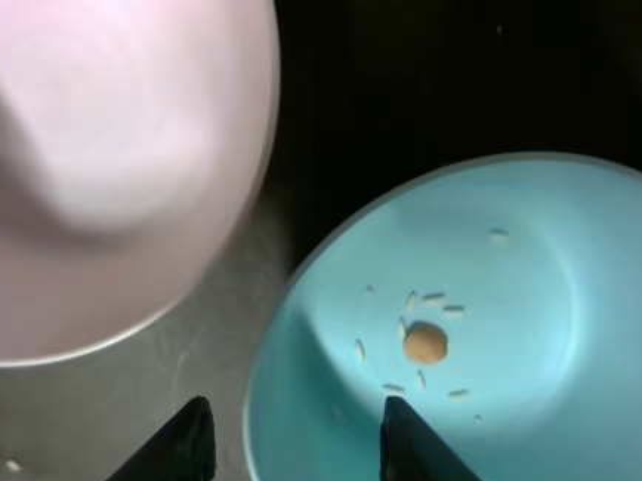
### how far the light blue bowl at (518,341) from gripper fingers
93 mm

